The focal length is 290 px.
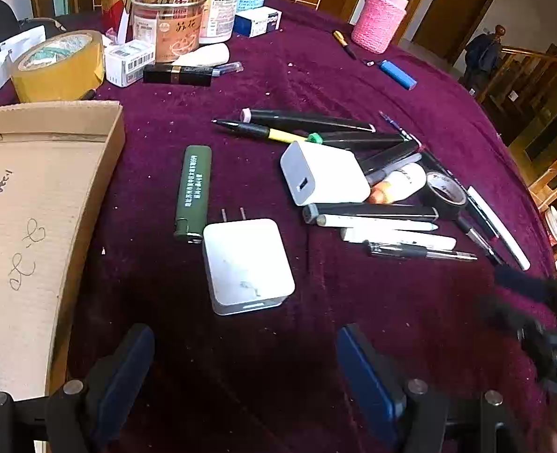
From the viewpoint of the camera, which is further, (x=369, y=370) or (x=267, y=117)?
(x=267, y=117)

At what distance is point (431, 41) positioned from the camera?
141.33 inches

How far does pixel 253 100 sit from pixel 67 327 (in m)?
0.262

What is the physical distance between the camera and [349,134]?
0.257 m

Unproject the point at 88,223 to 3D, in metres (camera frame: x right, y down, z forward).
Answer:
(-0.107, -0.003, 0.138)

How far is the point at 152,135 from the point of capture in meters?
0.220

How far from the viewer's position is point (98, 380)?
0.064m

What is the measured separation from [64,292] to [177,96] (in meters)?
0.220

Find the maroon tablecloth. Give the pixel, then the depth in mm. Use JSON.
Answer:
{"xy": [341, 73], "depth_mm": 378}

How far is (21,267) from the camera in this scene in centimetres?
12.4

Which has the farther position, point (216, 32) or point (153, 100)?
point (216, 32)

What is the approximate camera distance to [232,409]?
0.135 meters

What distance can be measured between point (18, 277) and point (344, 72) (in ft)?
1.498

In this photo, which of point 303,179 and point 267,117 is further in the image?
point 267,117

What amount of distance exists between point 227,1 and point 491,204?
1.469ft

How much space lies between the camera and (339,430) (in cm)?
14.3

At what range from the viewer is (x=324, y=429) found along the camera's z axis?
0.141 meters

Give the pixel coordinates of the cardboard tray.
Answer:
(12, 120)

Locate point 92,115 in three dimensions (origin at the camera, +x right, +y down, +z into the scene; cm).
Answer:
(-13.1, -8.5, 16.7)
